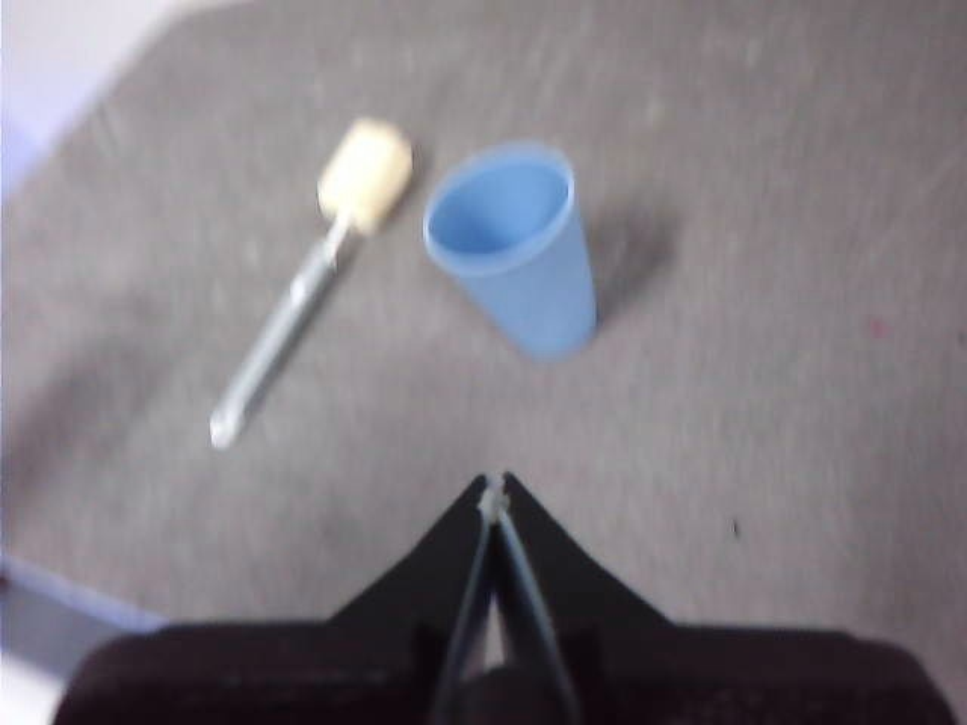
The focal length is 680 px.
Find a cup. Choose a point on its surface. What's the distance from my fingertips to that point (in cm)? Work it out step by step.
Where the fingertips would meet: at (494, 491), depth ≈ 13.4 cm
Cup: at (502, 222), depth ≈ 38.1 cm
Forward = object depth - fingertip depth = 38.1 - 13.4 = 24.7 cm
Right of the fingertips ≈ 0.4 cm
Down from the fingertips ≈ -10.3 cm
Total distance = sqrt(forward^2 + right^2 + down^2) = sqrt(24.7^2 + 0.4^2 + (-10.3)^2) = 26.8 cm
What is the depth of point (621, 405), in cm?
37.9
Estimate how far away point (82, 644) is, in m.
0.423
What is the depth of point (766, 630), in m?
0.059
